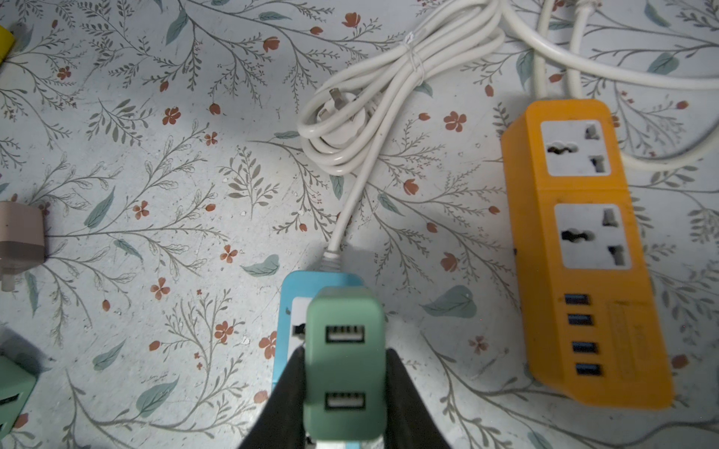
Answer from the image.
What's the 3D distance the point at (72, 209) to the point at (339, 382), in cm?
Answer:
About 26.2 centimeters apart.
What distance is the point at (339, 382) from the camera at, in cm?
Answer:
I'd estimate 7.8 centimeters.
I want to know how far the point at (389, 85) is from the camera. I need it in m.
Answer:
Estimated at 0.175 meters.
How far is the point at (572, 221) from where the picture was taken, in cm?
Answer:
I'd estimate 14.0 centimeters.
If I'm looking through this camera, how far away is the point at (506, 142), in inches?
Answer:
7.0 inches or so.
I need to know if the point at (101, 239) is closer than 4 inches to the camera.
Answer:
no
